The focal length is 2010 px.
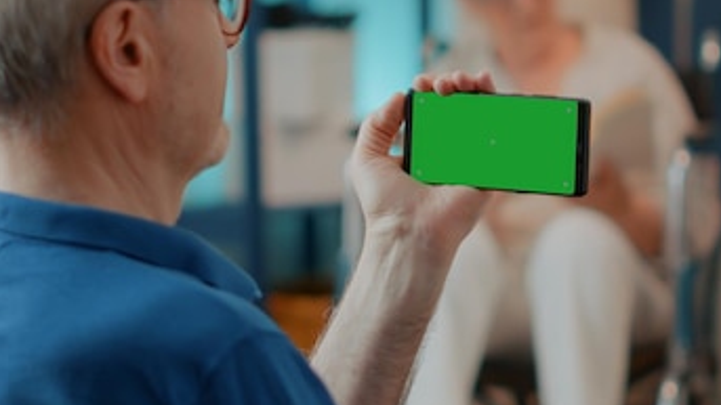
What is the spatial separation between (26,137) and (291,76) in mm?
2790

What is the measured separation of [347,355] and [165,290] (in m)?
0.43

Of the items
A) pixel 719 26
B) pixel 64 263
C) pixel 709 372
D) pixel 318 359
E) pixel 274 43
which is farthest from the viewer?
pixel 719 26

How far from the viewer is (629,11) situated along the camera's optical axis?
16.5 ft

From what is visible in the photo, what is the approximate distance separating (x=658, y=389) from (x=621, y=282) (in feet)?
0.72

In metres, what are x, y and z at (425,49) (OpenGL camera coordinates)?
(0.09, 0.20, -2.64)

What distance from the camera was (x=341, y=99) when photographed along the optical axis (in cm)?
421

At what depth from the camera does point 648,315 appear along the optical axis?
11.3 ft

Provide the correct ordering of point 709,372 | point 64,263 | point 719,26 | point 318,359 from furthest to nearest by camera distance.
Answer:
point 719,26
point 709,372
point 318,359
point 64,263

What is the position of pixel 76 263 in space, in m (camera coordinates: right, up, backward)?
(-0.17, -0.04, -1.23)

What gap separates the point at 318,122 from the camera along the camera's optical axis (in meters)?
4.16

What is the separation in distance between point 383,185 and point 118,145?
0.41 meters

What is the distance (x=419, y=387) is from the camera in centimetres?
339

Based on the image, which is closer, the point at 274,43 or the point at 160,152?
the point at 160,152

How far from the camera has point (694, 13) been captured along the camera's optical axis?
16.1 feet

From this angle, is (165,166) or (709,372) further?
(709,372)

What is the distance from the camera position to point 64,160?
1.31 metres

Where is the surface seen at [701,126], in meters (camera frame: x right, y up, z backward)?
(0.61, 0.14, -3.62)

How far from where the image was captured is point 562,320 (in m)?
3.39

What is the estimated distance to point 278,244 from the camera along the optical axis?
4.56m

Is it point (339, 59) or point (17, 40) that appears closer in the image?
point (17, 40)

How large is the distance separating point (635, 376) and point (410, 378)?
1.94 m

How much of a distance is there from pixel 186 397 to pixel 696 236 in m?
2.29
